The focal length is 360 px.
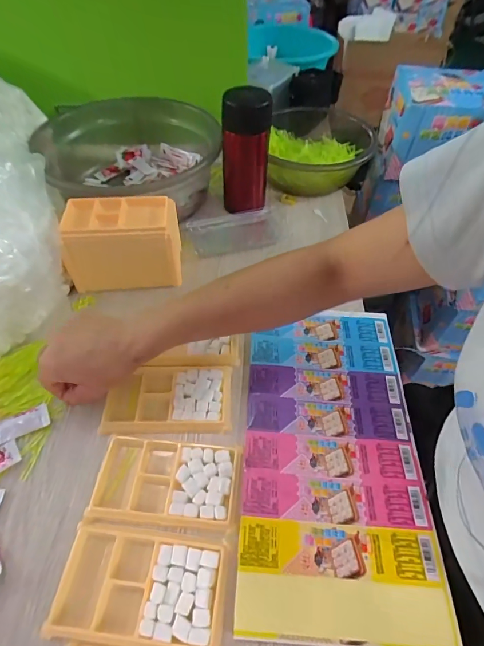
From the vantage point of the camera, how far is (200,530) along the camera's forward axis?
0.322 meters

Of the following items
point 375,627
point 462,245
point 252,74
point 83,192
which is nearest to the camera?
point 462,245

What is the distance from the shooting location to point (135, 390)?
0.395 metres

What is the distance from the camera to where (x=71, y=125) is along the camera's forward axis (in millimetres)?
693

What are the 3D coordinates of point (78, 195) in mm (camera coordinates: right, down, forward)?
(-226, -176, 502)

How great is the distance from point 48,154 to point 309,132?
1.761 feet

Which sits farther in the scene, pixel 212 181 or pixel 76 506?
pixel 212 181

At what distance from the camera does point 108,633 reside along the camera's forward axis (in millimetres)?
276

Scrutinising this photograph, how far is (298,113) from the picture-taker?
0.728 metres

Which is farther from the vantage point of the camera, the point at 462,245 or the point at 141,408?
the point at 141,408

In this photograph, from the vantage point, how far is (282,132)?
0.700 m

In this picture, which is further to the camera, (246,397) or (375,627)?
(246,397)

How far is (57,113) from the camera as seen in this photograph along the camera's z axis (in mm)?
691

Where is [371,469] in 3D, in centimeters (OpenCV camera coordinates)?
(12.7, 14.3, 35.7)

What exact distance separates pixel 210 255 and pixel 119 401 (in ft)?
0.829

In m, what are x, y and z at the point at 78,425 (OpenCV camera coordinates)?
(-0.170, 0.107, 0.378)

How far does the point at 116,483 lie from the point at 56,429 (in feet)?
0.300

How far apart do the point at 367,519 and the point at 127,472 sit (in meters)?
0.228

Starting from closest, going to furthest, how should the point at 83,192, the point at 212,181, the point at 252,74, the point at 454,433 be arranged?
the point at 454,433 → the point at 83,192 → the point at 212,181 → the point at 252,74

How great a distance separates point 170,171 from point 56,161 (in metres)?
0.191

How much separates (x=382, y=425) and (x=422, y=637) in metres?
0.170

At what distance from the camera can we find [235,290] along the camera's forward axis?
35.2 centimetres

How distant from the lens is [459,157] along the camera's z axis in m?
0.245
